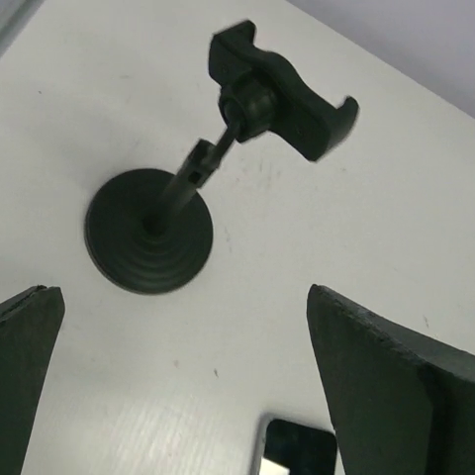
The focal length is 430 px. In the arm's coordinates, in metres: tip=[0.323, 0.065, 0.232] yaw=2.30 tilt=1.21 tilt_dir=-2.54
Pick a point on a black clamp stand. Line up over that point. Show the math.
Black clamp stand: pixel (149, 220)
Spot straight below the gripper: (104, 344)
Gap right in the image ≈ 0.028 m
Gap up in the image ≈ 0.099 m
Image right, in the arm's axes = (cos(yaw), sin(yaw)) = (cos(2.30), sin(2.30)) = (-0.666, 0.746)
Image up, in the arm's axes = (-sin(yaw), cos(yaw)) = (-0.746, -0.666)
Move = gap right × image right + gap up × image up = 0.028 × (-0.666, 0.746) + 0.099 × (-0.746, -0.666) = (-0.093, -0.045) m
Goal = tip + move = (0.323, 0.065) + (-0.093, -0.045) = (0.230, 0.020) m
Distance to move = √((-0.093)² + (-0.045)²) = 0.103 m
Lined up already (within 0.02 m)? 0.103 ≥ 0.02, so no
